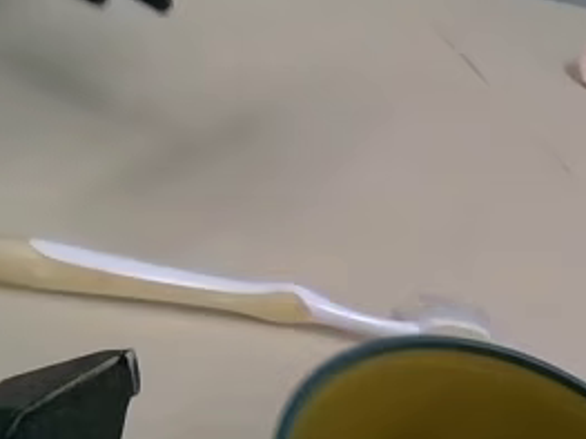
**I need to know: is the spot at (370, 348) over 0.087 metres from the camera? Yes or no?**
yes

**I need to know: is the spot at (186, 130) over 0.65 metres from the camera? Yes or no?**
no

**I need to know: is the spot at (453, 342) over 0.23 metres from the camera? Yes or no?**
no

